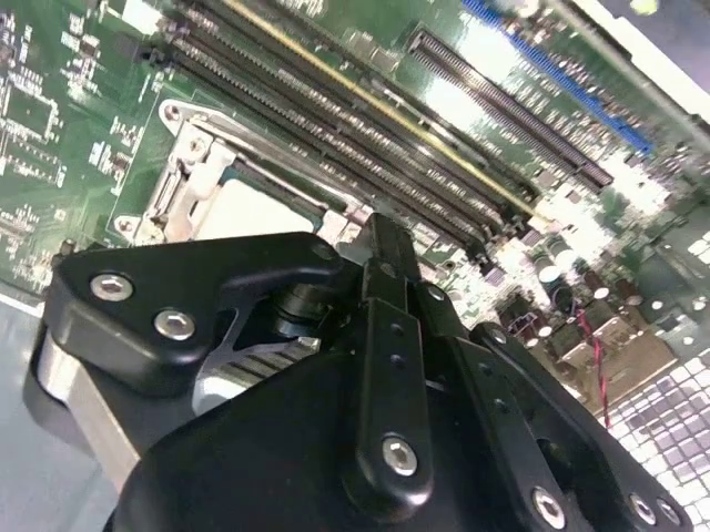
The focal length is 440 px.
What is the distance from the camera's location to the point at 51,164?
0.571 ft

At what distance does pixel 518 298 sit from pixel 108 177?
0.608ft

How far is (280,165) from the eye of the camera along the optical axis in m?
0.169

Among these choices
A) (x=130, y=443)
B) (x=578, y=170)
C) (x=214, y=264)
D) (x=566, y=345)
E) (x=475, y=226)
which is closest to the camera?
(x=130, y=443)

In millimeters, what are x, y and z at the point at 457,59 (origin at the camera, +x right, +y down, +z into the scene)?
(34, -67, 143)

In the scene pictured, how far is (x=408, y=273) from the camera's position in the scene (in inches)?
5.31

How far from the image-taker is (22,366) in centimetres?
18.8

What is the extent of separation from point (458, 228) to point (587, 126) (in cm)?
6.0

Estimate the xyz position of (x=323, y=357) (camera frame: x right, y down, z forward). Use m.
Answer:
(-0.006, 0.018, 0.085)

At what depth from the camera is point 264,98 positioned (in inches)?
6.15

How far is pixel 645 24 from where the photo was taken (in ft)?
0.263

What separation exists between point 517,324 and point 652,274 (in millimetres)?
61

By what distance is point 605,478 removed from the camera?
81 millimetres

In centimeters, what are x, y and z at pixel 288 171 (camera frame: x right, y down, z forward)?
(-2.5, -3.6, 17.0)

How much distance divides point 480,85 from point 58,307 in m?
0.138

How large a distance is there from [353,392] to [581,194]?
145mm

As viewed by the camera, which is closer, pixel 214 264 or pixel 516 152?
pixel 214 264

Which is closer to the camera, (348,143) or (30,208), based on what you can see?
(348,143)

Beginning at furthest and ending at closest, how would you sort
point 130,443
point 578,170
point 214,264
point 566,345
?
point 566,345 > point 578,170 > point 214,264 > point 130,443

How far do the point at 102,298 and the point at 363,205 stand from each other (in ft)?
0.399

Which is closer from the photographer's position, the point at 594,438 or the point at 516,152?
the point at 594,438

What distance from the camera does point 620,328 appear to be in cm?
19.3

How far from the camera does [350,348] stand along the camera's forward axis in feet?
0.295
